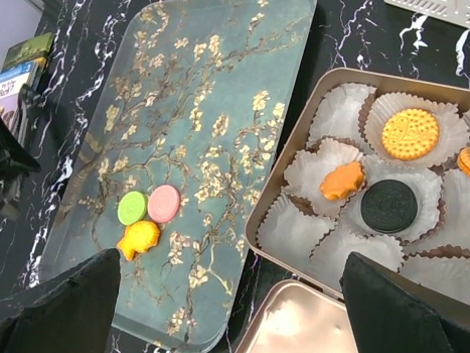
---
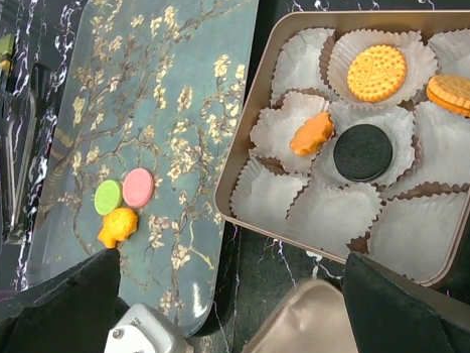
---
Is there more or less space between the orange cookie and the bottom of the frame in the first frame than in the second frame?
Less
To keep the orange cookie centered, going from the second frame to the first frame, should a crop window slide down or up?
Down
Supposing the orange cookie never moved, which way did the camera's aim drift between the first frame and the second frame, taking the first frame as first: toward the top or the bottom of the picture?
The bottom
